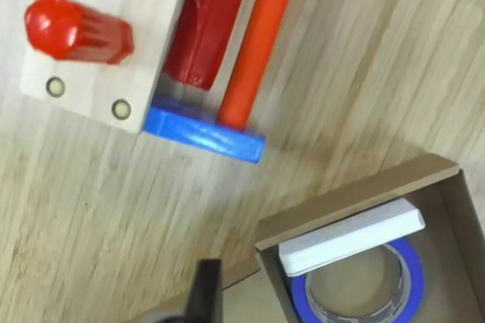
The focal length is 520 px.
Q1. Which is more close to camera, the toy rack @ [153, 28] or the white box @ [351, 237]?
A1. Looks like the toy rack.

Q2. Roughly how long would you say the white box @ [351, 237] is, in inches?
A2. 3.6 in or so.

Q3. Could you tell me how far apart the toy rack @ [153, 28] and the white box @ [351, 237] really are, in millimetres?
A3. My estimate is 169 mm.

